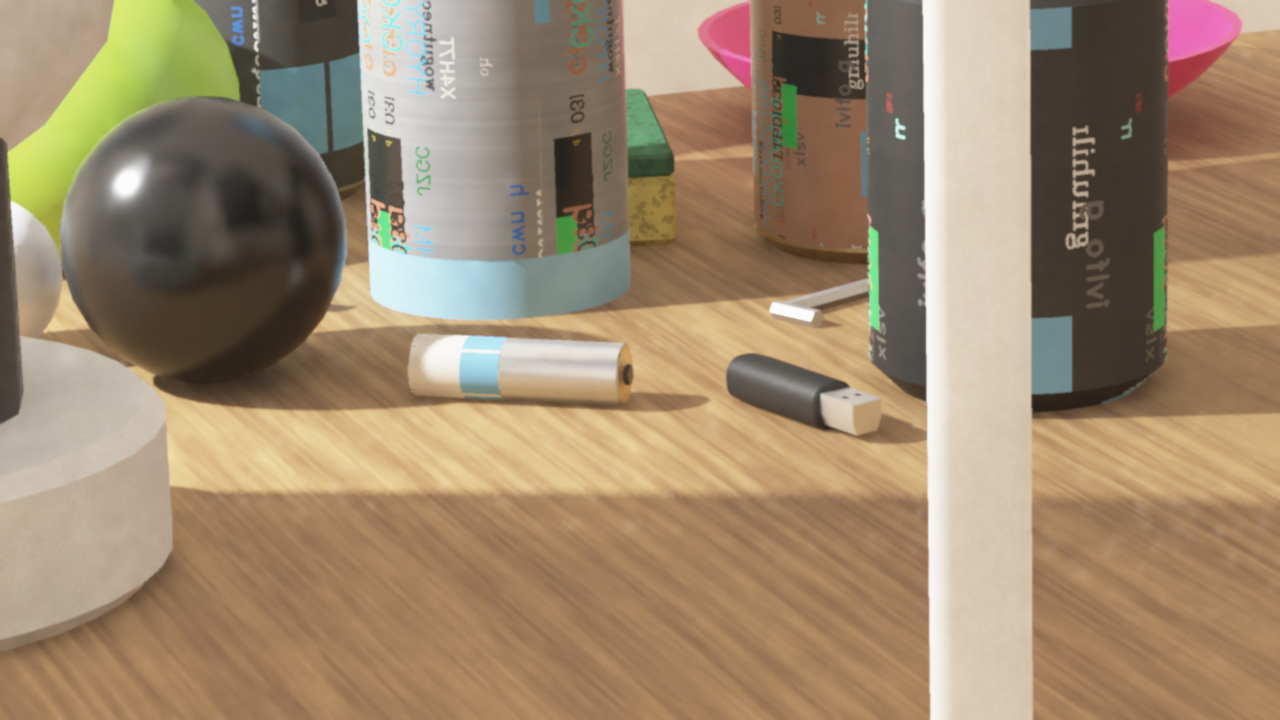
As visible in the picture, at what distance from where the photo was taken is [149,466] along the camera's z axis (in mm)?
885

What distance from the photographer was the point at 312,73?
1.199 meters

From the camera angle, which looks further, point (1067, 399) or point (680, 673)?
point (1067, 399)

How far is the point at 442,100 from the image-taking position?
1.079 metres

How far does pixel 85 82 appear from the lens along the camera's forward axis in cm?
111.3

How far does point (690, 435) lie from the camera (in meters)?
0.989

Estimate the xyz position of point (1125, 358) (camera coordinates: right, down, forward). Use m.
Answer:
(0.109, 0.000, 0.998)

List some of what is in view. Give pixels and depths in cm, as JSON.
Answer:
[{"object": "ball", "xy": [203, 239], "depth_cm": 100.5}, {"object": "hex key", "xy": [818, 302], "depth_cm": 108.9}]

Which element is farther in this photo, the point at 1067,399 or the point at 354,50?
the point at 354,50

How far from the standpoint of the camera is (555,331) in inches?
42.49

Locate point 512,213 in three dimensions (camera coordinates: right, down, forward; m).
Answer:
(-0.031, -0.036, 1.084)

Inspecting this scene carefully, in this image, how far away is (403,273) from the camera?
1.098m

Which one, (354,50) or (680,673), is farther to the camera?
(354,50)

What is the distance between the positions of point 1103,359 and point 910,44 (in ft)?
0.272

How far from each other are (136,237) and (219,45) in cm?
14.9

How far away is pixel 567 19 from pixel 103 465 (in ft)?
0.820

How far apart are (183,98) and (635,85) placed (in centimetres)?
327.5

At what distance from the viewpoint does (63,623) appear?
34.01 inches
